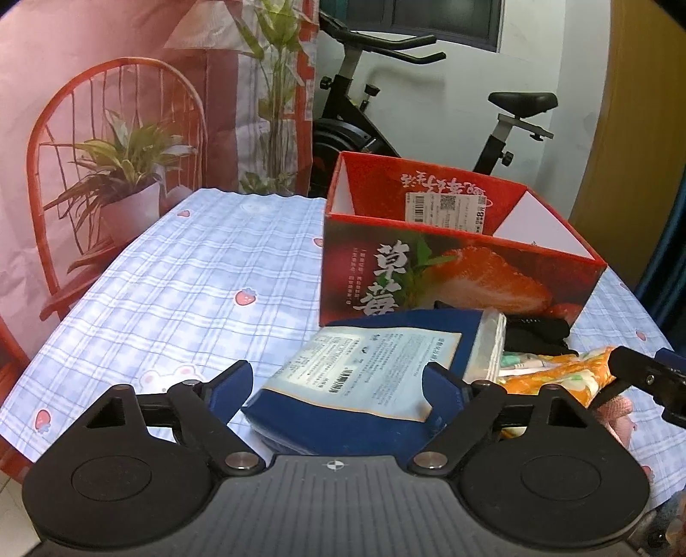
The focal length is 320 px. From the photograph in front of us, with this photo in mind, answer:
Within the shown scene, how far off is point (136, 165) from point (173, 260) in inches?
9.07

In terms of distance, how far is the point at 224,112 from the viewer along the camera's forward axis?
24.62 inches

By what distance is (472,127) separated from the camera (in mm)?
1135

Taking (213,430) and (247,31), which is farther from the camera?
(247,31)

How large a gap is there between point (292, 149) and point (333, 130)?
0.751 ft

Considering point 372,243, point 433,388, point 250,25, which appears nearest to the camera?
point 433,388

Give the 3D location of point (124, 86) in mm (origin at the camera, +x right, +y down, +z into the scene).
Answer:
(-356, -338, 360)

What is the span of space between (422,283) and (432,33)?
1381 millimetres

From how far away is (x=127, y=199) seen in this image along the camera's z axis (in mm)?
466

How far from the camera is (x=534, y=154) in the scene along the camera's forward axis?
3.556 ft

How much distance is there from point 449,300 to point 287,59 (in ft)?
2.770

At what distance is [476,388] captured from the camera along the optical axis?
0.318 feet

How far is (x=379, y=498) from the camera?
0.162 feet

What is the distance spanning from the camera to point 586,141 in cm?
69.0

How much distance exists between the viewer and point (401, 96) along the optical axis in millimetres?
1168

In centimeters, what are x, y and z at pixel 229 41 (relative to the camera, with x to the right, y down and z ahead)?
(-24.6, -55.4, 52.3)

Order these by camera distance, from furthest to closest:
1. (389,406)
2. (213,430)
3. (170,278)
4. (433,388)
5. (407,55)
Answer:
(407,55)
(170,278)
(389,406)
(433,388)
(213,430)

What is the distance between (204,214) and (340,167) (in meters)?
0.281

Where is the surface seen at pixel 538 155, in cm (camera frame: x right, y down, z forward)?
(84.0, -57.4, 108.0)

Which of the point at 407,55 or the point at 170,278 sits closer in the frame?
the point at 170,278

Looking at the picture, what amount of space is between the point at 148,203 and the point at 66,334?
0.329 meters

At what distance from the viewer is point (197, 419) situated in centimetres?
7.4

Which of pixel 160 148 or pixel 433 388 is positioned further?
pixel 160 148
